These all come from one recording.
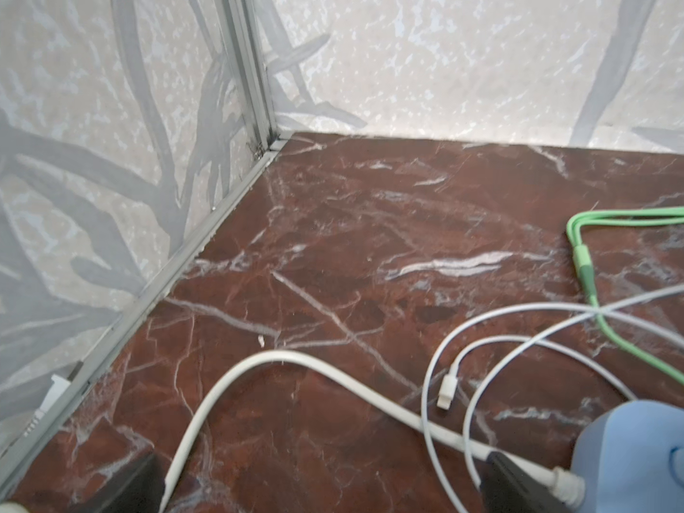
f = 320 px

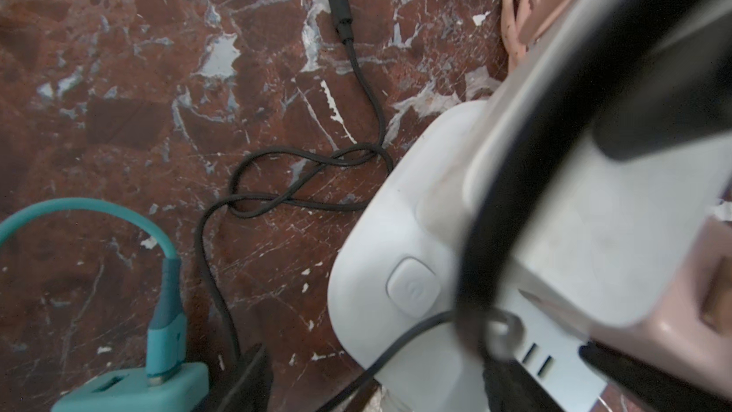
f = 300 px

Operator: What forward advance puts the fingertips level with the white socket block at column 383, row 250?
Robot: 0.017 m
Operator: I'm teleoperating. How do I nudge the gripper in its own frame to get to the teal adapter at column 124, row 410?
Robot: left 0.080 m, down 0.013 m, back 0.005 m
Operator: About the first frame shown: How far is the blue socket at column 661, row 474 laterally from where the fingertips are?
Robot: right 0.136 m
